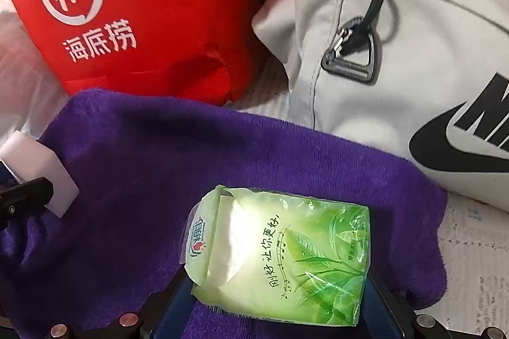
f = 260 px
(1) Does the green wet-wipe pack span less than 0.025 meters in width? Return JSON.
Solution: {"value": false}
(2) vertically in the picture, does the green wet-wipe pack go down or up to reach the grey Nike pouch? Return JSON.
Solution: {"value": "up"}
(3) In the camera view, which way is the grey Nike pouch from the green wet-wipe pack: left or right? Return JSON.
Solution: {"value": "right"}
